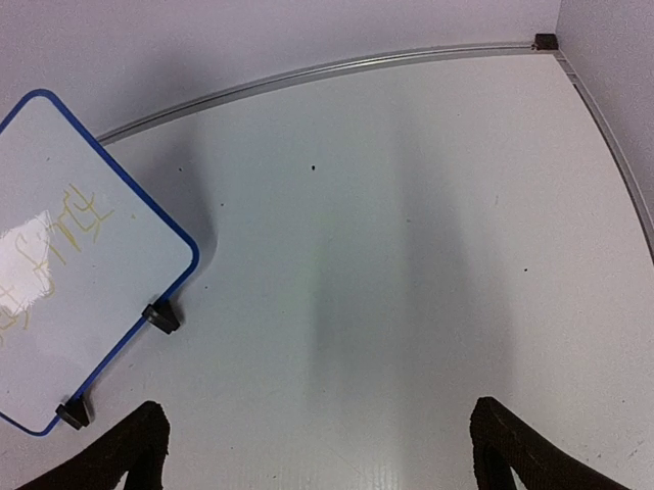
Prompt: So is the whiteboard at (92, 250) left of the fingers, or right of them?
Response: left

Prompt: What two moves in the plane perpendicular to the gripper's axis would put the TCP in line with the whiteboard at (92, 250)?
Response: left: 18.8 cm, down: 2.6 cm

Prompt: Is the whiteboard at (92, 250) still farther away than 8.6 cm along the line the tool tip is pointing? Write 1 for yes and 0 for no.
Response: 1

